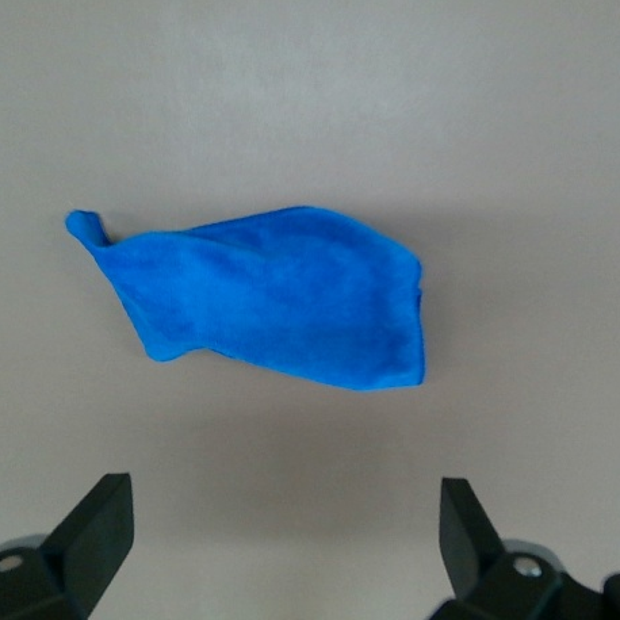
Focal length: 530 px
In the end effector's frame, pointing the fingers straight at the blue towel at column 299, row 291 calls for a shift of 0.7 centimeters to the left and 3.4 centimeters up.
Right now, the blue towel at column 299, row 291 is 26.8 centimeters from the gripper tips.
